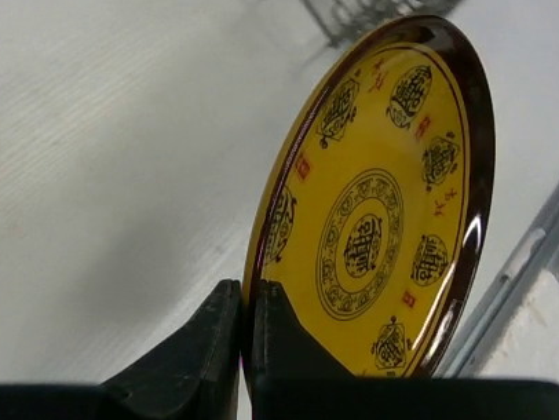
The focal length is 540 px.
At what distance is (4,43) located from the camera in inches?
11.98

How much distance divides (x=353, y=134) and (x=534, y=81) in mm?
459

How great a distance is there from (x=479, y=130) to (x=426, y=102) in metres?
0.034

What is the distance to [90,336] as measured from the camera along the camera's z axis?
0.313 m

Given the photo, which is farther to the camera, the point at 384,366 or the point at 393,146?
the point at 384,366

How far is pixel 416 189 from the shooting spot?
0.208 metres

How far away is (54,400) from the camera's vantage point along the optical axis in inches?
1.34

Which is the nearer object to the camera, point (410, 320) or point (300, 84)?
point (410, 320)

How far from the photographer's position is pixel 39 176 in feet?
1.007

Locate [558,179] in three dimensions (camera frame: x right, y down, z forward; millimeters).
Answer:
(289, -31, 562)

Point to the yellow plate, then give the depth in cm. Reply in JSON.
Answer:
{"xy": [375, 221], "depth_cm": 19.4}

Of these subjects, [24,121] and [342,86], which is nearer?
[342,86]

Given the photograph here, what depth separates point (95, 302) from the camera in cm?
31.7

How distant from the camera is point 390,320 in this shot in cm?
21.5

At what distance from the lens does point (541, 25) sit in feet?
1.857

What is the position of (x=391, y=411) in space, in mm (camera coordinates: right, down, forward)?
(7, 12, 32)

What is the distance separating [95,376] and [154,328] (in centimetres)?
4.5

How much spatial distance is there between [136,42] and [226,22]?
0.068 meters
